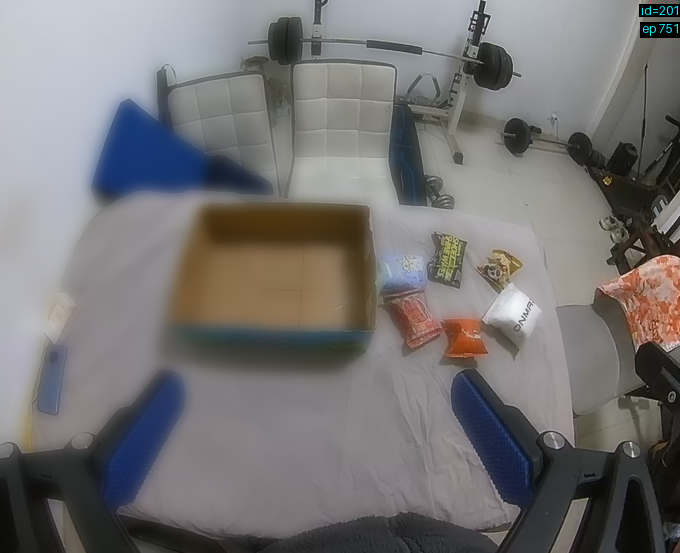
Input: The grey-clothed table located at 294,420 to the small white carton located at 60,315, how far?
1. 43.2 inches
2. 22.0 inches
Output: 2.
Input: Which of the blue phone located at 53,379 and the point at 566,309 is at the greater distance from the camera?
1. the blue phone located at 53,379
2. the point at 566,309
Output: 2.
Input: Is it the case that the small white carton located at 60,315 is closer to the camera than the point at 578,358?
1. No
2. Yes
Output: 2.
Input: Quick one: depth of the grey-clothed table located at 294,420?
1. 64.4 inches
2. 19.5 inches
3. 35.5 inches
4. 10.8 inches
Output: 2.
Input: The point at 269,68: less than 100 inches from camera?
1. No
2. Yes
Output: 2.
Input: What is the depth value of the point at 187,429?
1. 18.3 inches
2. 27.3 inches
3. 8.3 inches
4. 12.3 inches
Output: 1.
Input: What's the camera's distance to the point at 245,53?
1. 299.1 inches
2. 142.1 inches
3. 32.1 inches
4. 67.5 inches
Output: 4.
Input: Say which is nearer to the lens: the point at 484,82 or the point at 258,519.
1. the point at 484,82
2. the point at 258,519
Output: 2.
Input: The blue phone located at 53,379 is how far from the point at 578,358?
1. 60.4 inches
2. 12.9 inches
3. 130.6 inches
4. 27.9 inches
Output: 1.
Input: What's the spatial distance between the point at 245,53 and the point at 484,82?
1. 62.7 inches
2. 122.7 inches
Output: 1.
